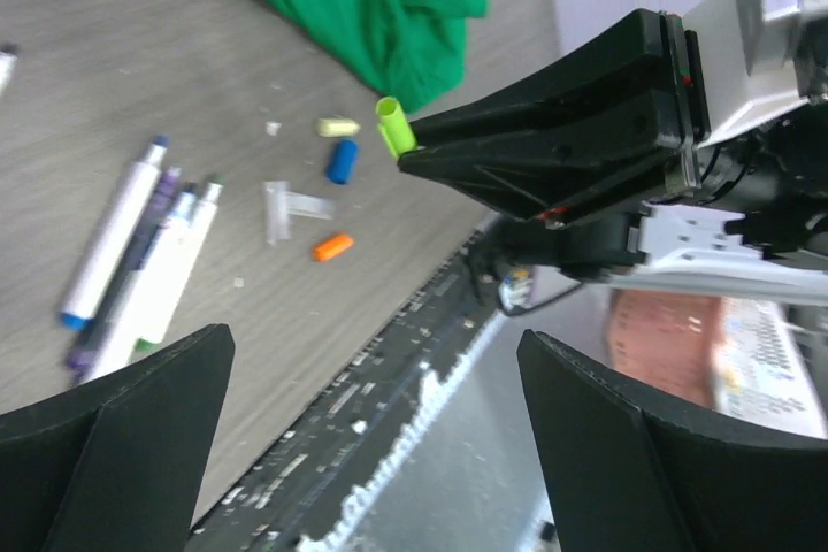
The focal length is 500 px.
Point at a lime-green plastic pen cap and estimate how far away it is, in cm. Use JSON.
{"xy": [396, 129], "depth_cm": 23.0}
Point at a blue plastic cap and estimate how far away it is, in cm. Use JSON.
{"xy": [74, 322], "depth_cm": 24.3}
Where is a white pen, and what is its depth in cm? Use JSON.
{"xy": [171, 290], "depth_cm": 28.2}
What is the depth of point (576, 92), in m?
0.22
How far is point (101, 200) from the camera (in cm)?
25.6
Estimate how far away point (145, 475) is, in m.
0.10
